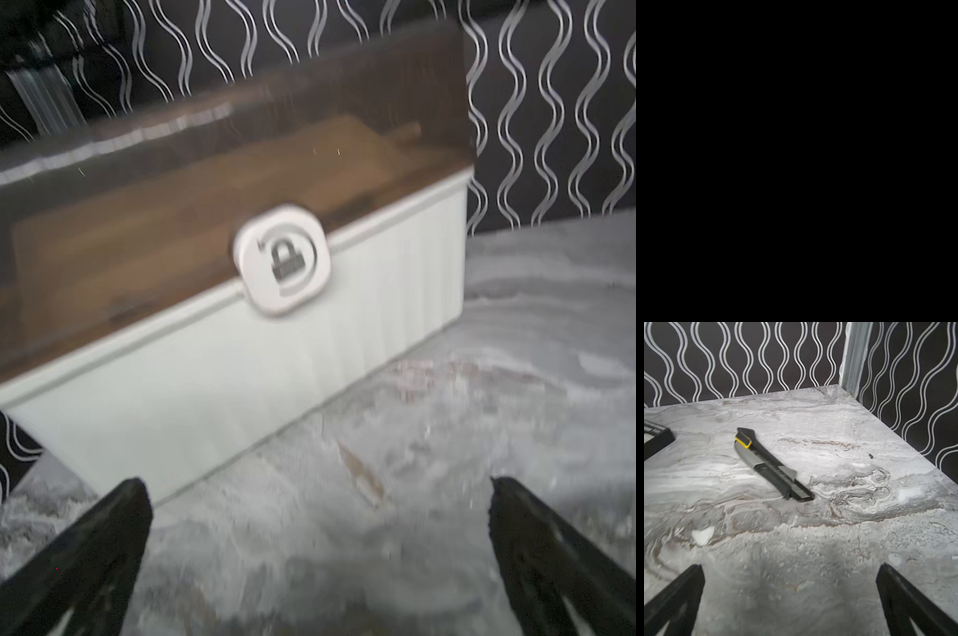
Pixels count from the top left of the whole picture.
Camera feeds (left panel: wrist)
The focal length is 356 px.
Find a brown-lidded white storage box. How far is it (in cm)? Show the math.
Pixel: (206, 309)
Endpoints: (147, 108), (248, 447)
Size in the image = sqrt((248 - 147)^2 + (447 - 108)^2) = 354 px
True size ≈ 20.5 cm
Distance from the camera = focal length * true size / size in the image = 356 * 20.5 / 354 = 20.6 cm
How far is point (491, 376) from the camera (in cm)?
27.0
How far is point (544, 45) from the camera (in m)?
0.38
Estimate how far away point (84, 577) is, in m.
0.07
